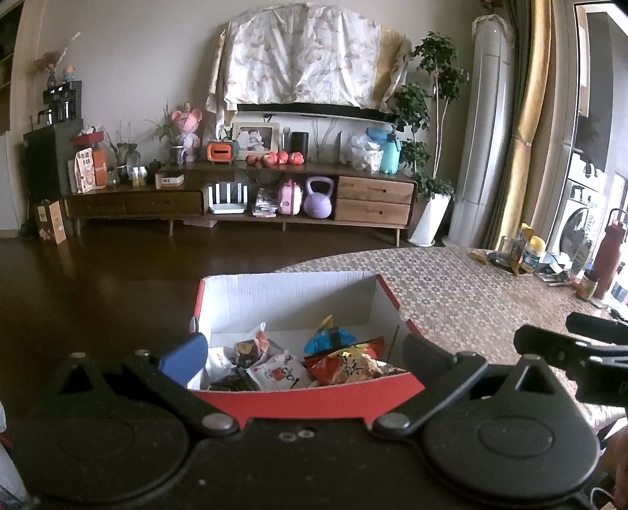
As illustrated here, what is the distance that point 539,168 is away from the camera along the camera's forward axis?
152.3cm

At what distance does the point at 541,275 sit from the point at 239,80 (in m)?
1.938

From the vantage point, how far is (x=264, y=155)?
1.787 meters

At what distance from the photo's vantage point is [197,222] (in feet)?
6.771

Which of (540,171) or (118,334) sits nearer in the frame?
(118,334)

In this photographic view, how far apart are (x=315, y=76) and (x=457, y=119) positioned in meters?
1.040

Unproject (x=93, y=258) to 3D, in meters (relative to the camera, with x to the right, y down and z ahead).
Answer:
(-1.451, 0.007, 1.590)

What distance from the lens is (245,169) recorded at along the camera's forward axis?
177.8cm

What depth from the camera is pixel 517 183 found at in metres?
1.640

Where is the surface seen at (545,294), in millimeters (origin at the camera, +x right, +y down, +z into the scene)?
(666, 106, 665)

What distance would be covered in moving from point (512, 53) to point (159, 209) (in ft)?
8.670

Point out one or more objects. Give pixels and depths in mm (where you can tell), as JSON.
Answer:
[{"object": "snack packets", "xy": [314, 358], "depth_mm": 374}, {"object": "blue packet", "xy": [328, 338], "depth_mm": 392}, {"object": "red box", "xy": [310, 399], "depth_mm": 273}, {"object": "orange-red bag", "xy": [349, 363], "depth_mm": 317}, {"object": "dark red bottle", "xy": [608, 256]}]

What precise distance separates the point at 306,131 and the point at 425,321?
1.786m

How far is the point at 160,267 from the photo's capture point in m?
1.584

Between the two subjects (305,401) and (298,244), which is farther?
(298,244)

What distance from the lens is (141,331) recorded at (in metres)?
1.141

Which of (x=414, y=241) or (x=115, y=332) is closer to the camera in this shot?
(x=115, y=332)

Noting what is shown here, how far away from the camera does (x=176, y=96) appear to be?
1761 mm
